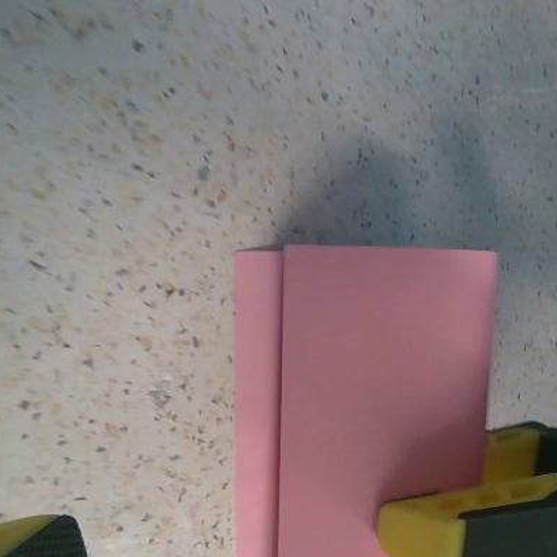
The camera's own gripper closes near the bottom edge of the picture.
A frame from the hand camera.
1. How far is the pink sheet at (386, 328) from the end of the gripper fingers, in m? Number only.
0.102
